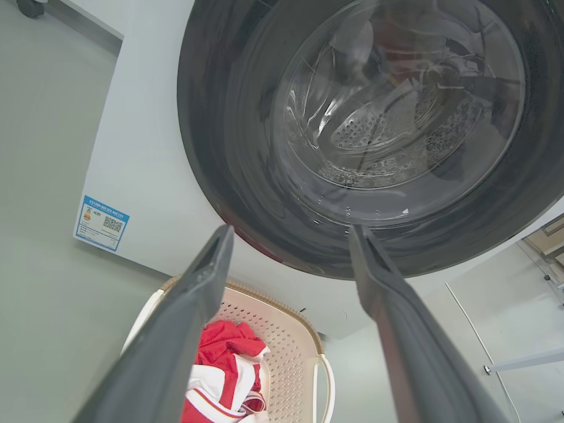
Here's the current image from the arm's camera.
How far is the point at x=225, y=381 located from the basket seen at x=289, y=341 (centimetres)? about 14.0 cm
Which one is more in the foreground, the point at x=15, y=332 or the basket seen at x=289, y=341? the point at x=15, y=332
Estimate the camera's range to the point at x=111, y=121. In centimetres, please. about 34.4 cm
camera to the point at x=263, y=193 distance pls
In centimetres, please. about 38.0 cm
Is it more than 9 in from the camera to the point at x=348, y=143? yes
